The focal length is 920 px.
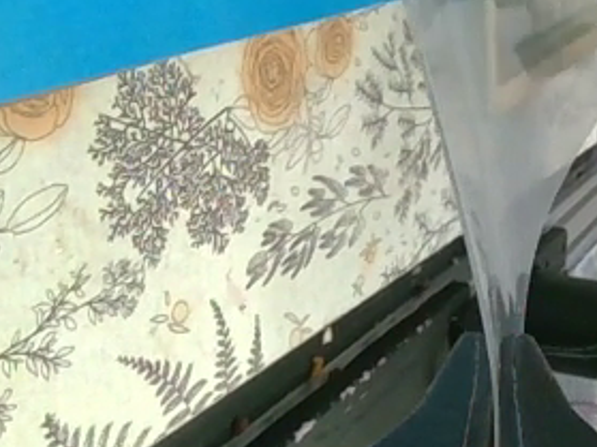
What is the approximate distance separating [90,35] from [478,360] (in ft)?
0.542

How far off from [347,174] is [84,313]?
0.480 ft

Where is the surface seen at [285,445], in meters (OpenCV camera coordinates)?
(-0.003, 0.087, 0.371)

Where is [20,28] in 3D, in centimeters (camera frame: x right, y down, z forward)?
(-6.3, -4.5, 23.4)

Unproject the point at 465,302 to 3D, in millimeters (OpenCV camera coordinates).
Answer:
(95, 45, 515)

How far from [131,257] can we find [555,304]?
330 mm

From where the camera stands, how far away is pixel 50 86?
24.4 cm

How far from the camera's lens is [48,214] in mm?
256

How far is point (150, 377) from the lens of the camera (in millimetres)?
299

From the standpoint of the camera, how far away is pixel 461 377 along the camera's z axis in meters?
0.114

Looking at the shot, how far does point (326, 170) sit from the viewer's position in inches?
14.57

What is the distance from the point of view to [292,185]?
352 millimetres

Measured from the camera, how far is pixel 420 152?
0.445 meters

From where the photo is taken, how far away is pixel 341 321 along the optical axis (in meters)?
0.401

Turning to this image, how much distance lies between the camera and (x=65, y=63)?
0.810 feet
